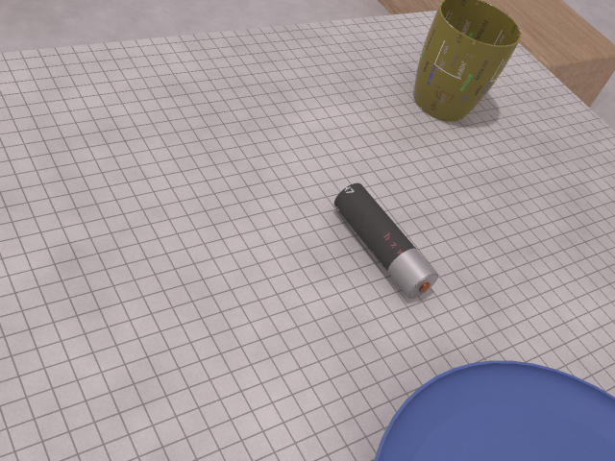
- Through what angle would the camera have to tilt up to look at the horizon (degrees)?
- Roughly 45°.
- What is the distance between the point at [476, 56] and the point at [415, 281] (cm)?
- Roughly 15.6 centimeters.
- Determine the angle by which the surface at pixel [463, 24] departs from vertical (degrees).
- Roughly 2°.
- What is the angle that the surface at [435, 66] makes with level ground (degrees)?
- Roughly 85°.
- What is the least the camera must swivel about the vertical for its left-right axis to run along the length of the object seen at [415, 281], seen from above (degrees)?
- Roughly 56°.
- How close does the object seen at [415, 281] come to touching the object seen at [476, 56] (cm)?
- Roughly 10.4 centimeters.
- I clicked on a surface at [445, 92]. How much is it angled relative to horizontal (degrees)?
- Roughly 81°.
